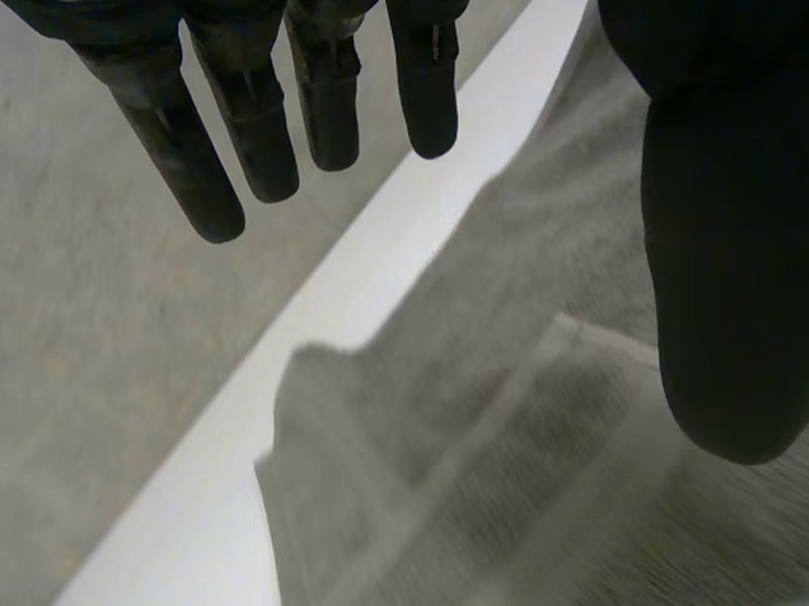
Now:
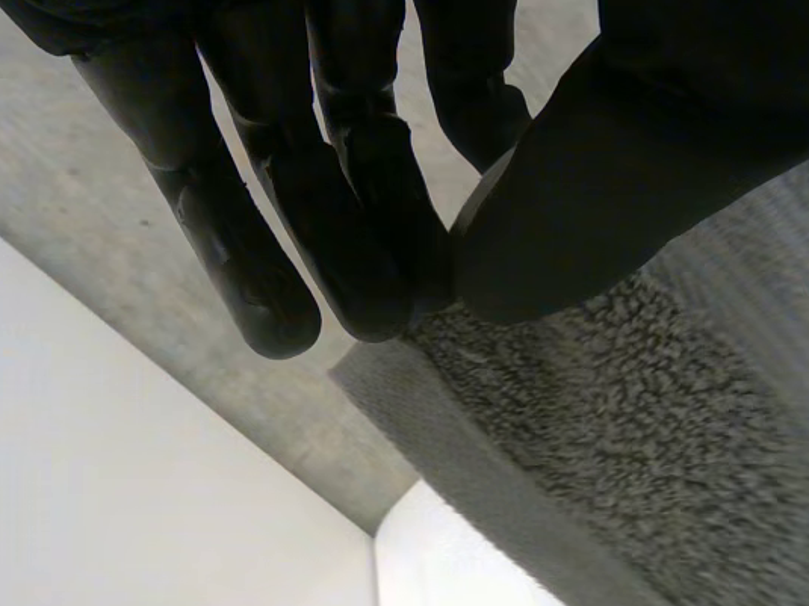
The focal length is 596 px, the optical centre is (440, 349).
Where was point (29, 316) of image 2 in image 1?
out of view
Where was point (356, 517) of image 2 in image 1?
out of view
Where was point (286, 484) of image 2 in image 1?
out of view
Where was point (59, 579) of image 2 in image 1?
out of view
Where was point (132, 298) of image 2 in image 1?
out of view
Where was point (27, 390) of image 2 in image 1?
out of view
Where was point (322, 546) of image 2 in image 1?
out of view
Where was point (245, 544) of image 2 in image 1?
out of view
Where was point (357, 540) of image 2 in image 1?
out of view
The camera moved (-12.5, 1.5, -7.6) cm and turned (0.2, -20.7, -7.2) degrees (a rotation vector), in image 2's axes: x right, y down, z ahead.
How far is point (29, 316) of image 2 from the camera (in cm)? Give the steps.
In image 1: out of view, so can't triangulate
Estimated depth ≈ 61.8 cm
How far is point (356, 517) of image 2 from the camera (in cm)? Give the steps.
In image 1: out of view, so can't triangulate
Estimated depth ≈ 80.5 cm
